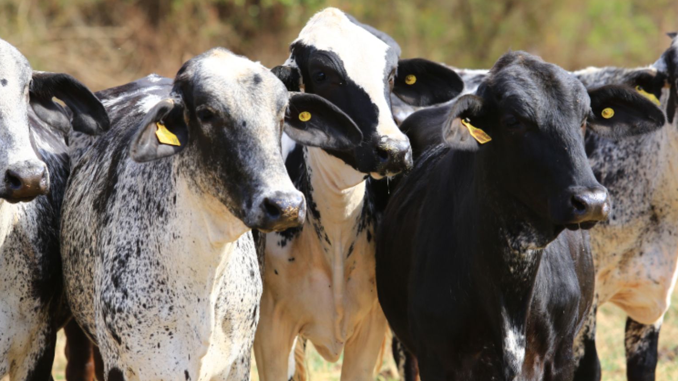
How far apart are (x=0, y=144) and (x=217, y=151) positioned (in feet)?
3.57

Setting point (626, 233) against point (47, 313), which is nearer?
point (47, 313)

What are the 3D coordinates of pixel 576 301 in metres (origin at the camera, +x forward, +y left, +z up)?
(9.49, -1.13, -0.53)

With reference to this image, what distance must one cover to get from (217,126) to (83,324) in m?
2.44

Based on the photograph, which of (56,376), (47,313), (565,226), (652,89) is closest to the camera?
(565,226)

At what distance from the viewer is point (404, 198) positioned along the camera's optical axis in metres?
10.9

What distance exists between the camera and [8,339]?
9.75 metres

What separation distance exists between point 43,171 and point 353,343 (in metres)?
3.38

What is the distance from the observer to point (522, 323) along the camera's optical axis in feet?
29.7

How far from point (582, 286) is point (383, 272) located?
1.28m

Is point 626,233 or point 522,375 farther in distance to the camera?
point 626,233

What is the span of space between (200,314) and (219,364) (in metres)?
0.28

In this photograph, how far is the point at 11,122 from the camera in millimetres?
8911

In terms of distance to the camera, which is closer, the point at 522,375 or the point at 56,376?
the point at 522,375

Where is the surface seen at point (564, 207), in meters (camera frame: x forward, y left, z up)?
(8.13, -0.92, -0.07)

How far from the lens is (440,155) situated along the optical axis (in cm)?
1081

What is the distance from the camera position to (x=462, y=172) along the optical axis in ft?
31.5

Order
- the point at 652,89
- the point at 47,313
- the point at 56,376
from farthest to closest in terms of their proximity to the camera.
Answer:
the point at 56,376 → the point at 652,89 → the point at 47,313

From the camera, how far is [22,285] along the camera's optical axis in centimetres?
990

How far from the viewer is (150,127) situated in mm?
8311

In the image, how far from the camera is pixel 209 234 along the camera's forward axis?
855cm

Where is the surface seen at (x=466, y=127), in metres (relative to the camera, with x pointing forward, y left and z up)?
(8.87, -0.56, 0.28)

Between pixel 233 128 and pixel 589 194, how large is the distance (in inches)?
57.8
